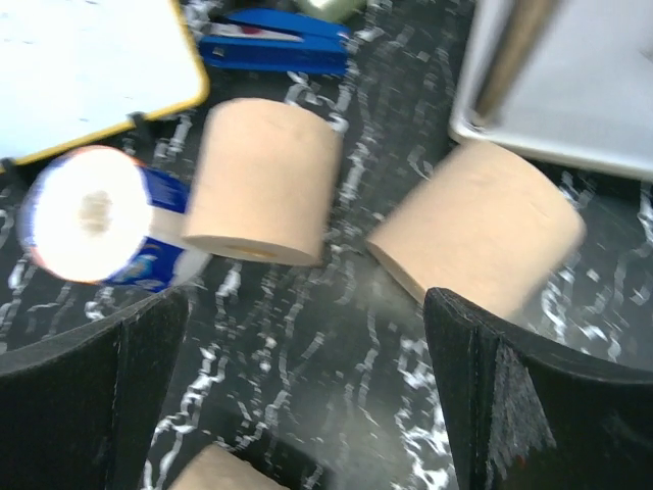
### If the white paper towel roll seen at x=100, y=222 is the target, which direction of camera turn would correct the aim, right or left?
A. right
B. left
B. left

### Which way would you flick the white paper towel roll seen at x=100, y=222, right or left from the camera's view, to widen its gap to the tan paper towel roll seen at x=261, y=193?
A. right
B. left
B. left

